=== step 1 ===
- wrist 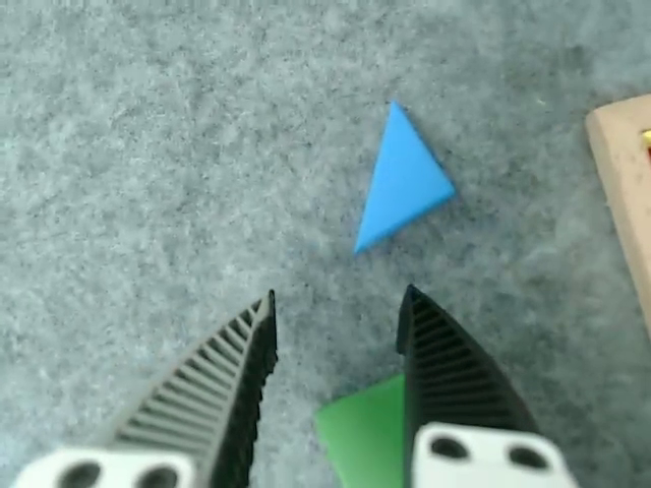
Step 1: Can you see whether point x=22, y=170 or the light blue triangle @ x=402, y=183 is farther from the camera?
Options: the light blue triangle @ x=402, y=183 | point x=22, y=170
point x=22, y=170
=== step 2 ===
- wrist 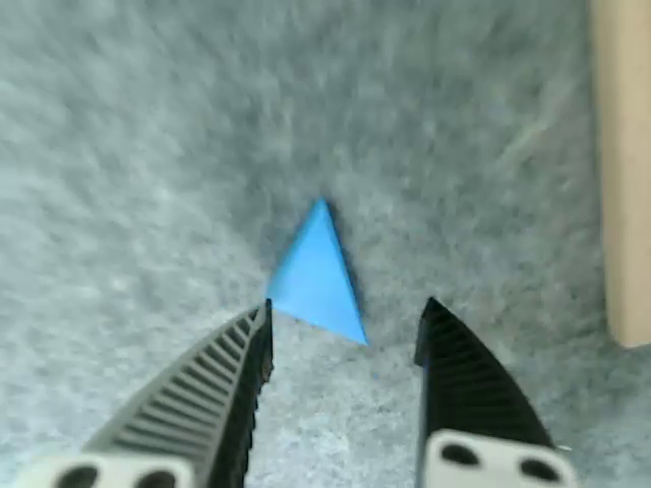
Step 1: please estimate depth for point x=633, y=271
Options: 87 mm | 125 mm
125 mm
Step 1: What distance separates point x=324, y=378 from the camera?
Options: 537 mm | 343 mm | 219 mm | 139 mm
139 mm
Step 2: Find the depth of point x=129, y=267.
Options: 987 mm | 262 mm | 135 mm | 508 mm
135 mm
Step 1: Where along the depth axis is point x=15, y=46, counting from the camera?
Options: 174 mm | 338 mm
174 mm
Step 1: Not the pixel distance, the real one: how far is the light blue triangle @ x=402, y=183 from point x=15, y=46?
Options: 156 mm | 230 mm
156 mm
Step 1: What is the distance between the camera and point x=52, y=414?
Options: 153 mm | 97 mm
153 mm
